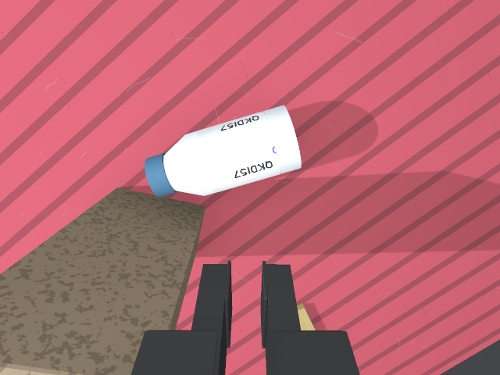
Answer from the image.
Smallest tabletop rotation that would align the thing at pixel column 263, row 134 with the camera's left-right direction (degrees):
16
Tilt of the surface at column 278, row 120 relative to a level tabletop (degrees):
43
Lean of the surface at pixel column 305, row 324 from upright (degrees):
89
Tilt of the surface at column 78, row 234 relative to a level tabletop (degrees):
90
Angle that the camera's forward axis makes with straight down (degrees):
16
